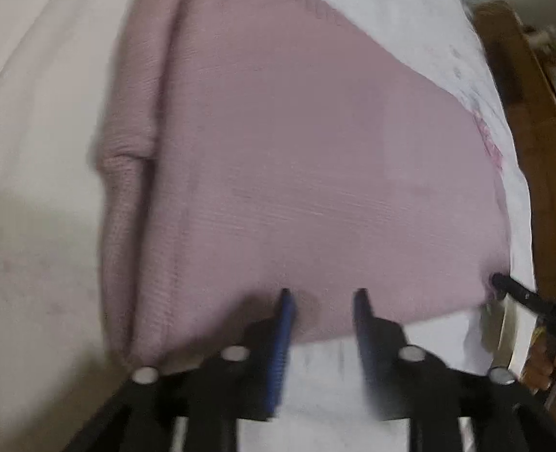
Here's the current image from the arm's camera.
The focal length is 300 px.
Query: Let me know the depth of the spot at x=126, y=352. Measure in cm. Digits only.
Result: 8.8
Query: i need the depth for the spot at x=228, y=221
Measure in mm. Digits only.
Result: 119
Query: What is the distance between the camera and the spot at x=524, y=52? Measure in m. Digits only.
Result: 1.165
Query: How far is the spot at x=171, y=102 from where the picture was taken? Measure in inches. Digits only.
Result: 4.2
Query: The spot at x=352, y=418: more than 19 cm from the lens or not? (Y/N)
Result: N
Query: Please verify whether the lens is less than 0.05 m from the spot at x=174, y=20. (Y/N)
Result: N
